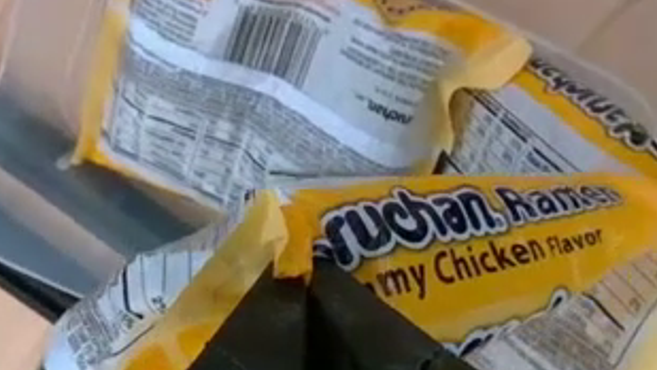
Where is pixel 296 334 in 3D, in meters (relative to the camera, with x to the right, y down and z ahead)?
(-0.004, 0.016, 0.076)

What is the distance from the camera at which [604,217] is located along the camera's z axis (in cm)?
15.2

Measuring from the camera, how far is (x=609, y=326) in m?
0.17

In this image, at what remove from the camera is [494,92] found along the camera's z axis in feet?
0.68

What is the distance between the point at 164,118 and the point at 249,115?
1.30 inches

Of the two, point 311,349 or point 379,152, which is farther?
point 379,152

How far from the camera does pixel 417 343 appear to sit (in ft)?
0.25

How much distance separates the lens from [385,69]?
0.21m

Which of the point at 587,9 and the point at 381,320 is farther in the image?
the point at 587,9

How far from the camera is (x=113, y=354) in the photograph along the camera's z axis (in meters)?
0.12

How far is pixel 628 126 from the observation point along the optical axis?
0.17 metres

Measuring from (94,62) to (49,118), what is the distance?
43 millimetres

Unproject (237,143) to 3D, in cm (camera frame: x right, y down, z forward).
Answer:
(-3.3, -1.5, 24.5)

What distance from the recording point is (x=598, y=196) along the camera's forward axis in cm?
15.5

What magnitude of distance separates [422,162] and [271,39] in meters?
0.06

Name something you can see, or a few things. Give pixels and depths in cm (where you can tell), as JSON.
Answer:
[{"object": "clear tub", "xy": [24, 49]}, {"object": "yellow noodle packet", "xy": [498, 260], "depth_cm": 13.0}]

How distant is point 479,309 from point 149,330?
57mm

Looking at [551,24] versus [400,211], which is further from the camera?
[551,24]
